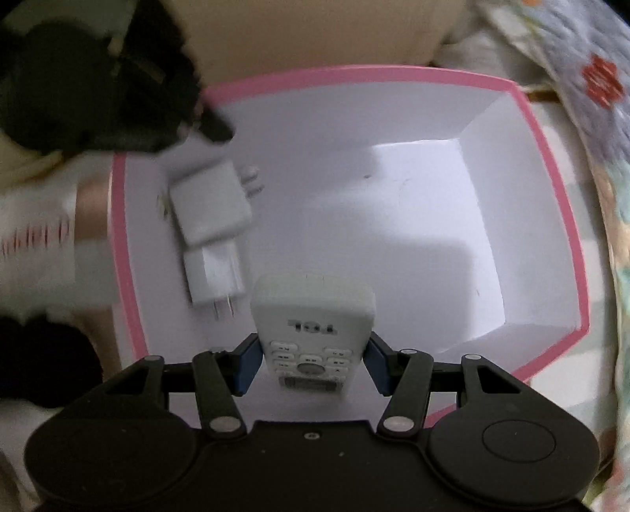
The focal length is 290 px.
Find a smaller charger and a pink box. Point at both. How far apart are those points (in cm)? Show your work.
Smaller charger: pixel (215, 276), depth ≈ 21.1 cm
Pink box: pixel (559, 221), depth ≈ 15.8 cm
Difference across the image ≈ 25.9 cm
Depth difference = 21.1 − 15.8 = 5.3 cm
Total distance = √(difference across the image² + depth difference²) = √(25.9² + 5.3²) = 26.4 cm
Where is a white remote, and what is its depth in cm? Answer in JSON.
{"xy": [313, 335], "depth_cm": 11.6}
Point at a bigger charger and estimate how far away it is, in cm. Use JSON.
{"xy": [211, 205], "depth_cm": 20.5}
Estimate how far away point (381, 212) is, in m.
0.243
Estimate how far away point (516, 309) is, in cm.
22.7
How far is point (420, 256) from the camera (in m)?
0.241
